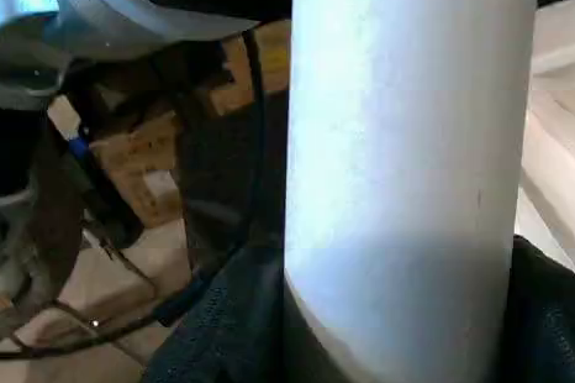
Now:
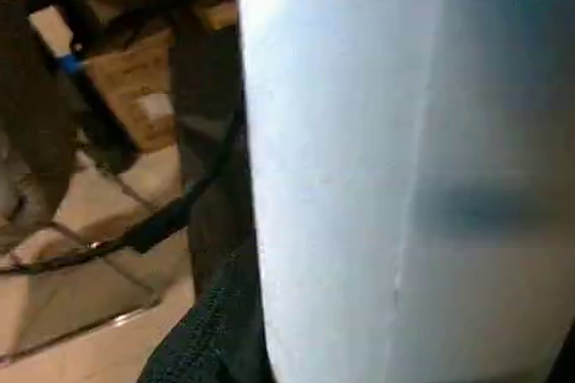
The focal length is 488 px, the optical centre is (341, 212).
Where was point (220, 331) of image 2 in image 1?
on the gripper
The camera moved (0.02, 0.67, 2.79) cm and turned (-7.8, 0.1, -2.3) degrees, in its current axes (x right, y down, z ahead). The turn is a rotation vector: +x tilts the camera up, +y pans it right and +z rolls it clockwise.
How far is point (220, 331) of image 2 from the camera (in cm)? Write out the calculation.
Same point in image 1: it moves with the camera, so can't triangulate
Depth by eye ≈ 6.9 cm
